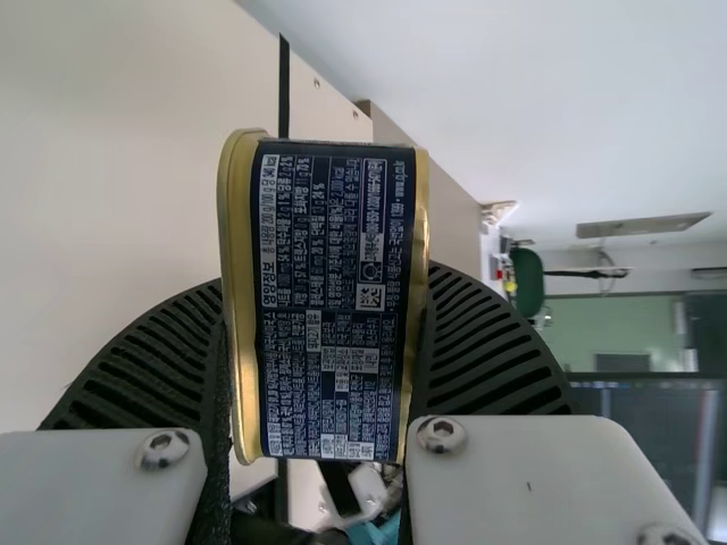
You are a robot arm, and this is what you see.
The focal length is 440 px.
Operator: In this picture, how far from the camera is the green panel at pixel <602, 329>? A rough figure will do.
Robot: 3.7 meters.
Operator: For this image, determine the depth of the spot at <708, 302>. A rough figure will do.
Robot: 3.4 meters.
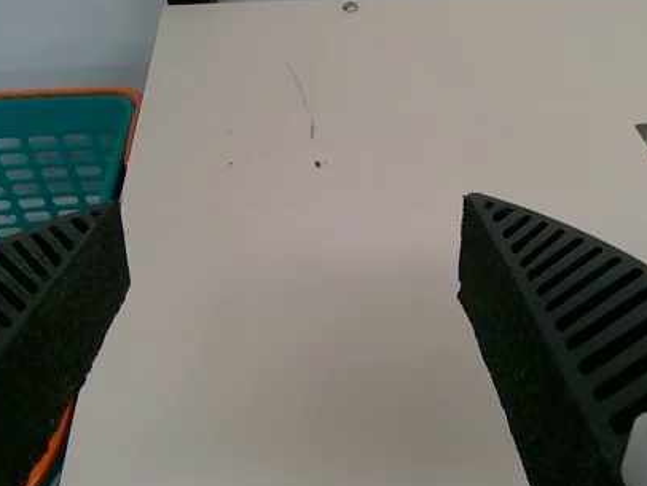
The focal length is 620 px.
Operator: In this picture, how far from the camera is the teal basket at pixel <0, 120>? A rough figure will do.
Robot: 0.6 meters.
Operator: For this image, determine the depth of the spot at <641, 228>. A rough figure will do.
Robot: 0.4 meters.
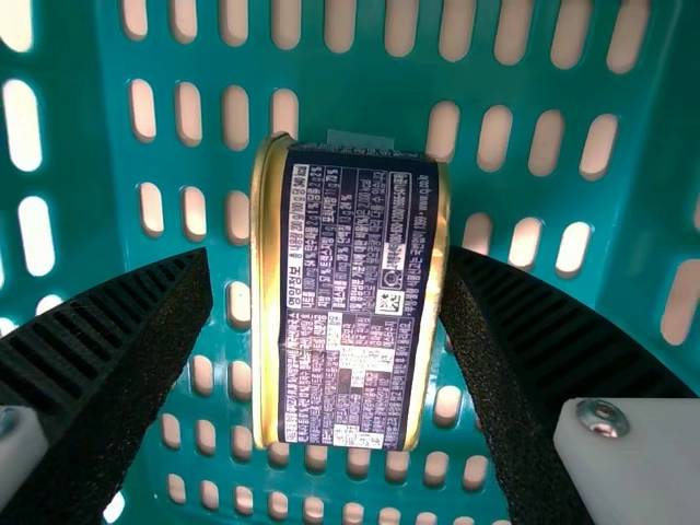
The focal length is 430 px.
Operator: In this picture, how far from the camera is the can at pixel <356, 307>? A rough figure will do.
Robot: 0.1 meters.
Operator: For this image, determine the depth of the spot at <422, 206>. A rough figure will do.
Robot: 0.1 meters.
